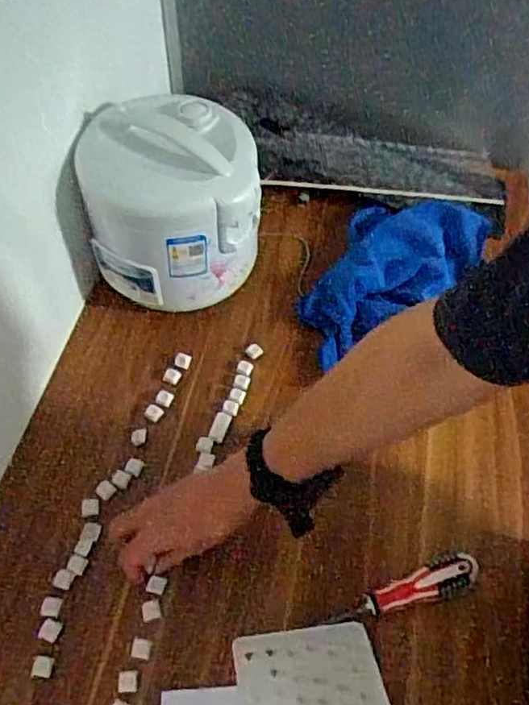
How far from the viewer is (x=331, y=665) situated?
56.5cm

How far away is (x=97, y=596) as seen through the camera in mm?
617

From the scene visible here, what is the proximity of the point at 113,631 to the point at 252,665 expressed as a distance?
0.142 metres

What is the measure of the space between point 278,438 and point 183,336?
342 millimetres

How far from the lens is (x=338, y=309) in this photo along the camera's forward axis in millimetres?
811

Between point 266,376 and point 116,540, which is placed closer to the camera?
point 116,540

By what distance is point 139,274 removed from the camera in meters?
0.742

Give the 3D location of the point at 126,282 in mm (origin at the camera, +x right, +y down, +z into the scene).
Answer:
(-174, -88, 773)

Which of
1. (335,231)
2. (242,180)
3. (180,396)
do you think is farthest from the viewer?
(335,231)

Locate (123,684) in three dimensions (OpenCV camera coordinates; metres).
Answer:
(-0.132, 0.312, 0.580)

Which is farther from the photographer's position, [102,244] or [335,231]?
[335,231]

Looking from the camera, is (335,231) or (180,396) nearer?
(180,396)

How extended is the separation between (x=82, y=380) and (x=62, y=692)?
351mm

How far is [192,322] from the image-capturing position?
81.9cm

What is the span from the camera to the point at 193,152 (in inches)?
26.83

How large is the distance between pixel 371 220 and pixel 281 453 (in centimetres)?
52.5

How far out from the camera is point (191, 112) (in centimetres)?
73.1

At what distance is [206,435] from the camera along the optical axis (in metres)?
0.729

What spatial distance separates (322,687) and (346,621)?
8.3 centimetres

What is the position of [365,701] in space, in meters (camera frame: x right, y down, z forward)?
(0.089, 0.308, 0.538)

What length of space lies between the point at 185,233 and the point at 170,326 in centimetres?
16.8

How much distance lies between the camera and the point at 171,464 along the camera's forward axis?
707 mm

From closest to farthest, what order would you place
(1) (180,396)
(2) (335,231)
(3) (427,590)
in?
(3) (427,590)
(1) (180,396)
(2) (335,231)
